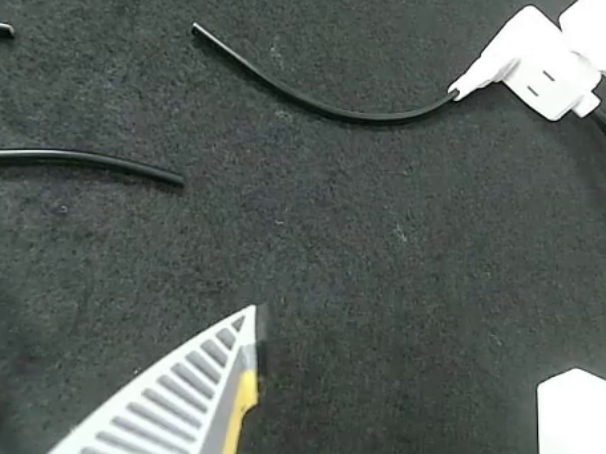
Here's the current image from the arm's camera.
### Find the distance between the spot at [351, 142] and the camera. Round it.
23 cm or so.

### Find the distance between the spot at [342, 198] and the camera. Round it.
22 cm or so.

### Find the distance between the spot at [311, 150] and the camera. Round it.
22 cm or so.

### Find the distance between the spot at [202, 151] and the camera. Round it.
21 cm or so.

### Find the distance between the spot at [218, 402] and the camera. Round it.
10 cm or so.

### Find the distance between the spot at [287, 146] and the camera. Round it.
22 cm or so.

